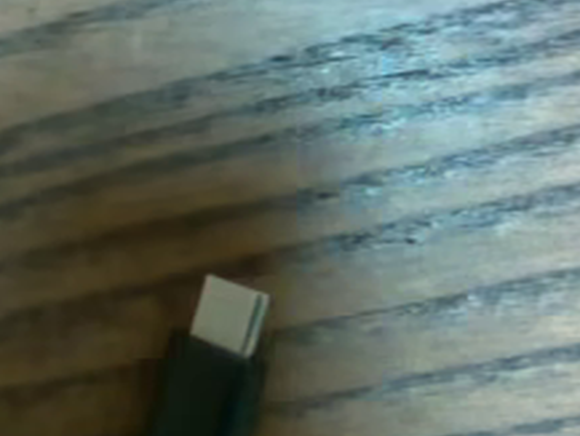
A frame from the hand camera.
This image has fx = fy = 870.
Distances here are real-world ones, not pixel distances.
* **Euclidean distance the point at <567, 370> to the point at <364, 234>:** 2.8cm
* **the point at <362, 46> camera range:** 10.2cm
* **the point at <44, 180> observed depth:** 9.9cm
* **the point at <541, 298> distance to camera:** 10.5cm
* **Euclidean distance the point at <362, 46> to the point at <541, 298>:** 3.5cm
